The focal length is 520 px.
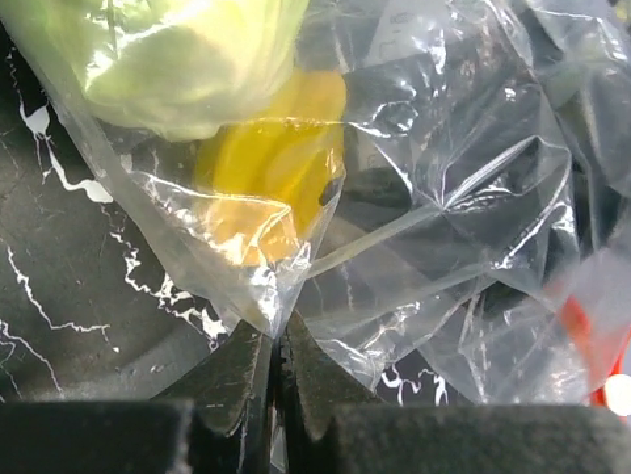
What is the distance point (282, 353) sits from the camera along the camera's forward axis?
107 mm

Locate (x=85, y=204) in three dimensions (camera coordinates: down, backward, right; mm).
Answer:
(-12, -177, -81)

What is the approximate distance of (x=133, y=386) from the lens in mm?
185

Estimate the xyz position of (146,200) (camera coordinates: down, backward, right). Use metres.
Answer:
(-0.013, -0.183, -0.061)

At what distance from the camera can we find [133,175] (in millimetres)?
178

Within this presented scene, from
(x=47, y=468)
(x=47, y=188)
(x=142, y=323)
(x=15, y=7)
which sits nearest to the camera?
(x=47, y=468)

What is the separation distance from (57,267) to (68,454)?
0.506ft

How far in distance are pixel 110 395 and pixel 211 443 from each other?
0.157 metres

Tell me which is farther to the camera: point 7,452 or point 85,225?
point 85,225

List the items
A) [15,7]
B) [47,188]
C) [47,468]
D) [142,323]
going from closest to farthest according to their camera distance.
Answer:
[47,468]
[15,7]
[47,188]
[142,323]

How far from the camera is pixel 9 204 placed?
6.17 inches

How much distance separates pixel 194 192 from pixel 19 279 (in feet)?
0.213

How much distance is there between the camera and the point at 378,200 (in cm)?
19.3

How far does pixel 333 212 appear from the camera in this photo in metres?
0.192

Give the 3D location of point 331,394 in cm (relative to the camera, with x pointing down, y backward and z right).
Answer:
(2.5, -8.2, 0.2)

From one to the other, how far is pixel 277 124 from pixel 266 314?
7.6 centimetres

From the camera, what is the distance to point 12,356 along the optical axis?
153 millimetres

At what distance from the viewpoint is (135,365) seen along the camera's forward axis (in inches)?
7.34

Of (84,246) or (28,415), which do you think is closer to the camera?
(28,415)

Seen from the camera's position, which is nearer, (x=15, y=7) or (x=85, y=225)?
(x=15, y=7)

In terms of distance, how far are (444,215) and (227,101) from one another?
0.090m

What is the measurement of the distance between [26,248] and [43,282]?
0.012 m

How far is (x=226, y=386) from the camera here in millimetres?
85
